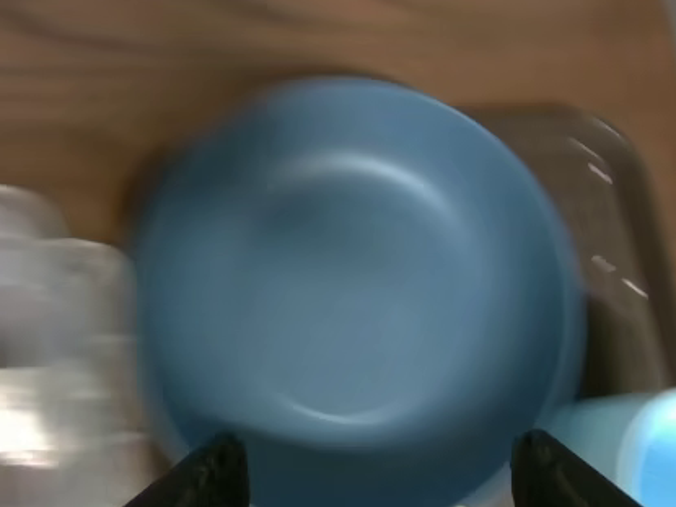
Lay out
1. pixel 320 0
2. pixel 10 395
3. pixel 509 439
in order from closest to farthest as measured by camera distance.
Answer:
1. pixel 10 395
2. pixel 509 439
3. pixel 320 0

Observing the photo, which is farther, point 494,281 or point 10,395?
point 494,281

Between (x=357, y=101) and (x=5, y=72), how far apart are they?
179 millimetres

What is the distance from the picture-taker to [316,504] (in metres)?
0.22

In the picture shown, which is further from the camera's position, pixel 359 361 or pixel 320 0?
pixel 320 0

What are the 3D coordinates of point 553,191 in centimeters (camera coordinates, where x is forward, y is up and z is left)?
(31.4, 3.8, -13.1)

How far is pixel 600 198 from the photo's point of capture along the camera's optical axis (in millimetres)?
318

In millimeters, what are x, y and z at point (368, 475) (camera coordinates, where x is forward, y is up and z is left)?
(245, -104, -15)

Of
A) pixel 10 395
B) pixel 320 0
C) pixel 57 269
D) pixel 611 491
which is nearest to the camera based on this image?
pixel 611 491

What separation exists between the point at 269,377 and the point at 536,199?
159mm

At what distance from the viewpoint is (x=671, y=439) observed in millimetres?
231

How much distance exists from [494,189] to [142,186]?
18.0cm

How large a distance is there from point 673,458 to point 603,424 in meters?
0.04

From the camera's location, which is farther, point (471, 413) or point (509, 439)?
point (471, 413)

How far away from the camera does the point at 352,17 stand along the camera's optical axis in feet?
1.05

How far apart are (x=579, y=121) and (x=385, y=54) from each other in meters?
0.13

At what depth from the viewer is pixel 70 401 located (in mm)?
221

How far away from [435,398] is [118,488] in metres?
0.16

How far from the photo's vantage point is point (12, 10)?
11.33 inches

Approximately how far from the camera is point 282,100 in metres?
0.25

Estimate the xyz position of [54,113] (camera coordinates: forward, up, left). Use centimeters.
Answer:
(27.9, 7.1, 14.3)

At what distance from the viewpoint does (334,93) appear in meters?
0.26

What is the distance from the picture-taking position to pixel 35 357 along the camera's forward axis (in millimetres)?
248
